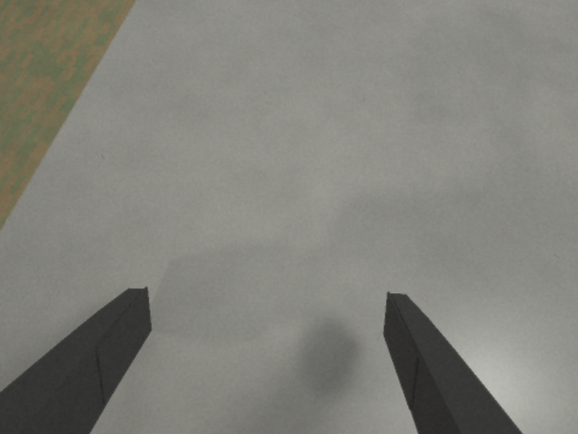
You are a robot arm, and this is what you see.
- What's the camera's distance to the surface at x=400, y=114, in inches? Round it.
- It's about 7 inches away.
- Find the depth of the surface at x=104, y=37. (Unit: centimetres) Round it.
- Approximately 102 centimetres.
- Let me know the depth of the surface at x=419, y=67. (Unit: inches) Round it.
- 8 inches.
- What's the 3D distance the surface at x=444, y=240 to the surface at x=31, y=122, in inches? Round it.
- My estimate is 38 inches.
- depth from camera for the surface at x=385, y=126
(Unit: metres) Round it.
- 0.18 metres or so.
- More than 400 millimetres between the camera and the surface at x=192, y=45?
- no
